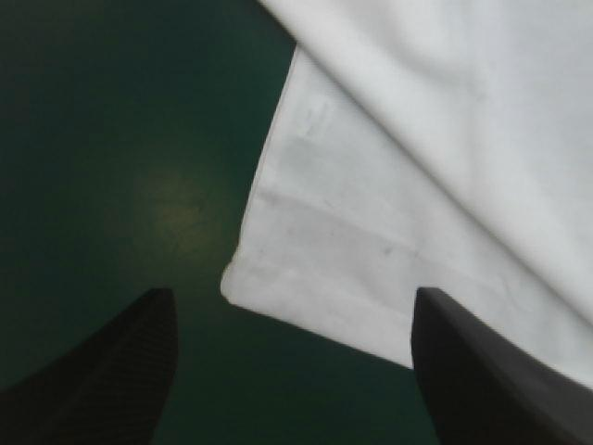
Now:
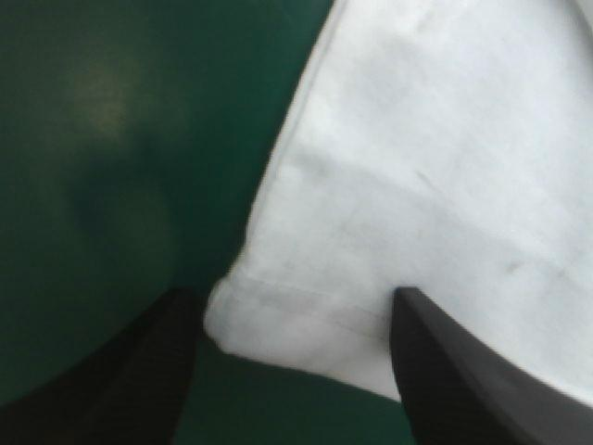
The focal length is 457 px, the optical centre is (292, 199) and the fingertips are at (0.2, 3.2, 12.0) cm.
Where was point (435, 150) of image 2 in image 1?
[330, 188]
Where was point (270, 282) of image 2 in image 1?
[252, 261]
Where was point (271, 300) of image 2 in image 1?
[254, 272]
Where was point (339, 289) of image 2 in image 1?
[291, 266]
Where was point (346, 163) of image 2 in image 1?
[286, 196]
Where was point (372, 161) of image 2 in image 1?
[299, 195]
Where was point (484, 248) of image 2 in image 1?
[367, 240]
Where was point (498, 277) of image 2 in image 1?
[380, 258]
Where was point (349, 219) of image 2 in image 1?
[292, 226]
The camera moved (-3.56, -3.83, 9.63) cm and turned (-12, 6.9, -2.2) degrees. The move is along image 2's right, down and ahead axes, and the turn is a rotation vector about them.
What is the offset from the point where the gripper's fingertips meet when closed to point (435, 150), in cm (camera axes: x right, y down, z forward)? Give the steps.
Same point in image 1: (330, 188)
Lens distortion: small
Without the rotation = (330, 188) rotated by (12, -6.9, 2.2) degrees = (277, 91)
Disparity in x = 277 − 435 = -158 px
Pixels from centre = 277 − 292 = -15 px
Depth = (focal length × move right − pixels from centre × move ahead) ÷ disparity = (457 × (-3.56) − (-15) × 9.63) ÷ (-158) = (-1626.92 − (-144.45)) ÷ (-158) = -1482.47 ÷ (-158) = 9.4 cm
Right of the camera = (x − centre x) × depth ÷ focal length = (435 − 292) × 9.4 ÷ 457 = 2.9 cm
Down from the camera = (y − centre y) × depth ÷ focal length = (150 − 199) × 9.4 ÷ 457 = -1.0 cm
From the fingertips = (right, down, depth) − fingertips = (2.9, -1.0, 9.4) − (0.2, 3.2, 12.0) = (2.7, -4.2, -2.6) cm
Between the fingers? no
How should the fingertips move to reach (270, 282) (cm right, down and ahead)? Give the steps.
Same point in image 1: (252, 261)
Lens distortion: small
Without the rotation = (252, 261) rotated by (12, -6.9, 2.2) degrees = (195, 162)
Disparity in y = 162 − 282 = -120 px
Pixels from centre = 162 − 199 = -37 px
Depth = (focal length × move down − pixels from centre × move ahead) ÷ disparity = (457 × (-3.83) − (-37) × 9.63) ÷ (-120) = (-1750.31 − (-356.31)) ÷ (-120) = -1394 ÷ (-120) = 11.6 cm
Right of the camera = (x − centre x) × depth ÷ focal length = (270 − 292) × 11.6 ÷ 457 = -0.6 cm
Down from the camera = (y − centre y) × depth ÷ focal length = (282 − 199) × 11.6 ÷ 457 = 2.1 cm
From the fingertips = (right, down, depth) − fingertips = (-0.6, 2.1, 11.6) − (0.2, 3.2, 12.0) = (-0.8, -1.1, -0.4) cm
Between the fingers? maybe
